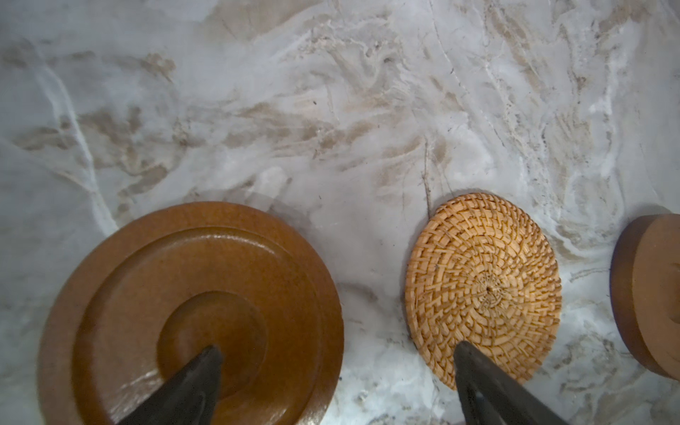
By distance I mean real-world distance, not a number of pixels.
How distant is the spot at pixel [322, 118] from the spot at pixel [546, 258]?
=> ~15.3 centimeters
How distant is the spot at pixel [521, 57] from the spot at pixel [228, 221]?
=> ~20.9 centimeters
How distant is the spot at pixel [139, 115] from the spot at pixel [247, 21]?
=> ~6.6 centimeters
